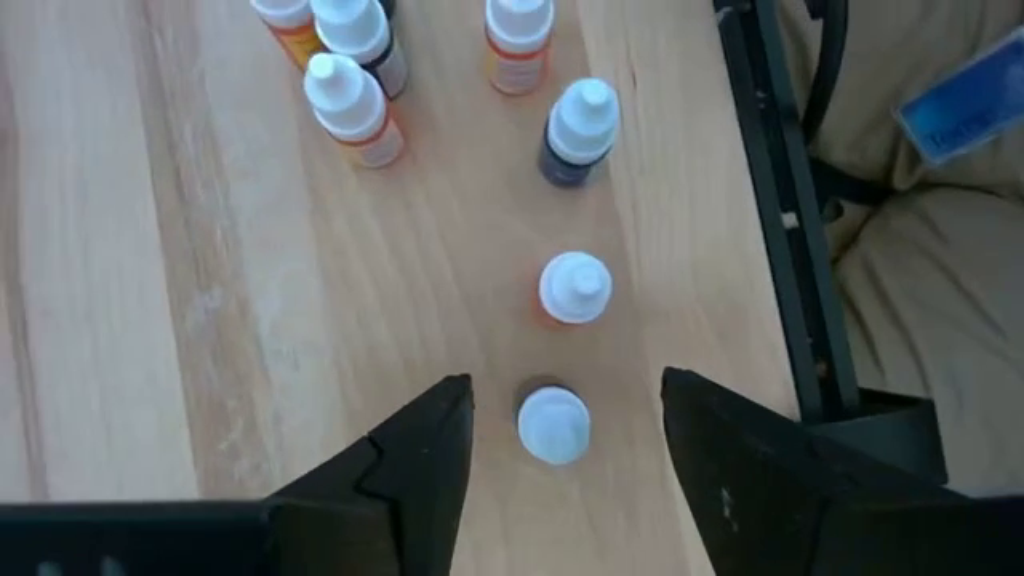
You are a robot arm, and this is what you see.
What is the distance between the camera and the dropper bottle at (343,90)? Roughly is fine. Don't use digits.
twelve centimetres

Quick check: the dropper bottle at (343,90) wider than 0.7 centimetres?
yes

